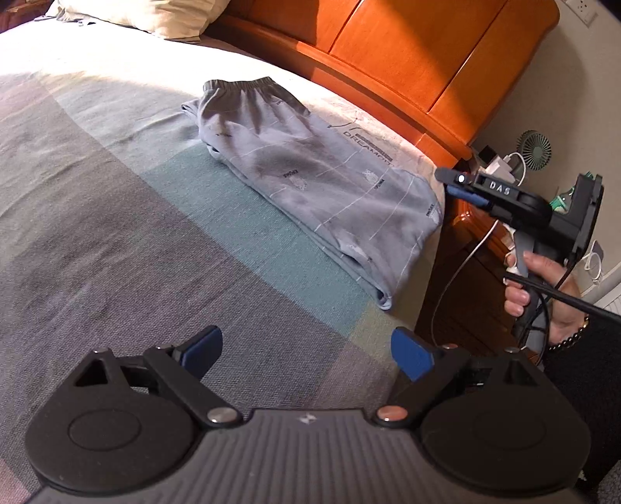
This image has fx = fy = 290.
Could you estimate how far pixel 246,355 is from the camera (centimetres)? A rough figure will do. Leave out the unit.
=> 19
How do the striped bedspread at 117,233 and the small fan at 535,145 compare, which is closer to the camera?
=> striped bedspread
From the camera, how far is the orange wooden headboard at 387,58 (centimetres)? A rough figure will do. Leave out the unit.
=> 49
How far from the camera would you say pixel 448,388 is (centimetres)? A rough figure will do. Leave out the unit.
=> 7
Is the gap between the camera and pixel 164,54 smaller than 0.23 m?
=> No.
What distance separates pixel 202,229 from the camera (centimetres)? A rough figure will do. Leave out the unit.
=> 24
